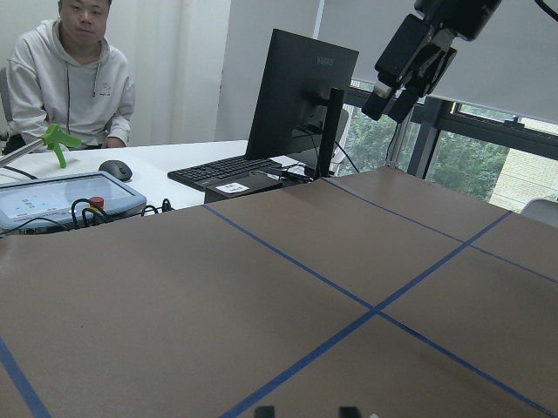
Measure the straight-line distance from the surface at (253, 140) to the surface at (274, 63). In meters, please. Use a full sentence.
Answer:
The estimated distance from the surface at (274, 63) to the surface at (253, 140) is 0.189 meters.
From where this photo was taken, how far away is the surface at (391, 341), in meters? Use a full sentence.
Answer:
Looking through the camera, the surface at (391, 341) is about 0.512 meters away.
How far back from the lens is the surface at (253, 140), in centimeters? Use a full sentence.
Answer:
The distance between the lens and the surface at (253, 140) is 100.9 centimeters.
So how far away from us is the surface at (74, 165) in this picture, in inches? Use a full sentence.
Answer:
The surface at (74, 165) appears at a camera distance of 45.4 inches.
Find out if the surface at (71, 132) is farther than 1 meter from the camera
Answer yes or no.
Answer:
Yes.
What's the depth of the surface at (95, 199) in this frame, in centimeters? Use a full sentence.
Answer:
The surface at (95, 199) lies at roughly 85.6 centimeters from the camera.
